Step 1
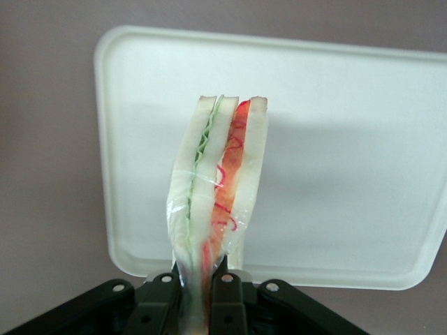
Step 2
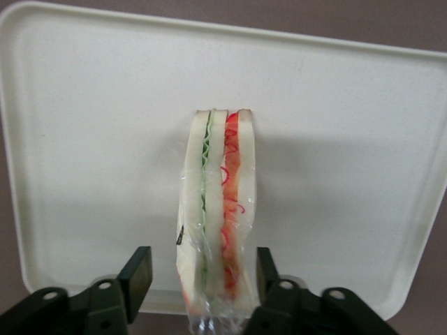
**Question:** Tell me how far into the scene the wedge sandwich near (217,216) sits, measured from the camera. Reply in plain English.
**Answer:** It's roughly 16.2 centimetres from the lens.

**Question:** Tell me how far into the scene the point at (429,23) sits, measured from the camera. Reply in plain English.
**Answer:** Maybe 20.9 centimetres.

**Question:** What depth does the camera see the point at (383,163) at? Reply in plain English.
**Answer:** Depth: 24.1 centimetres.

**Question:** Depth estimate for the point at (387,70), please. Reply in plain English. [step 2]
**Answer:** Around 21.8 centimetres.

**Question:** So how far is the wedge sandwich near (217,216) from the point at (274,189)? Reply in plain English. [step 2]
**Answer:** It comes to 9.7 centimetres.

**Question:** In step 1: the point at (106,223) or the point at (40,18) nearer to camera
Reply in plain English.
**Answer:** The point at (40,18) is nearer the lens.

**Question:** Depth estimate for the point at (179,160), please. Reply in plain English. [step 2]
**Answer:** Estimated at 23.5 centimetres.

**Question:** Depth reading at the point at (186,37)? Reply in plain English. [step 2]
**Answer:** Estimated at 20.8 centimetres.

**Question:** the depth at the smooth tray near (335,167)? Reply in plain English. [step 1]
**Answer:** 28.6 centimetres from the camera.

